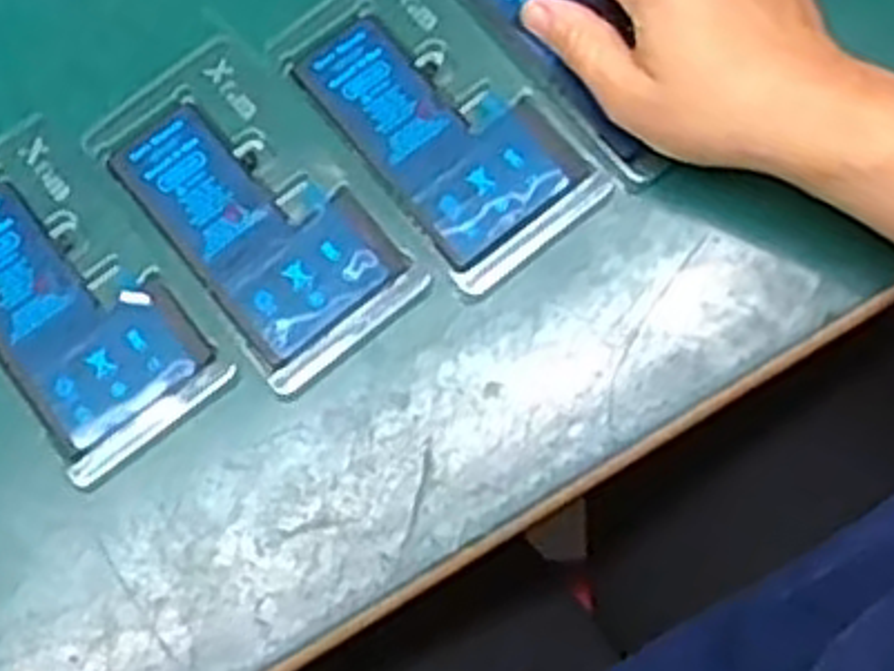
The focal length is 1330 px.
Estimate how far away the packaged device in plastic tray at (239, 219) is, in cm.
49.5
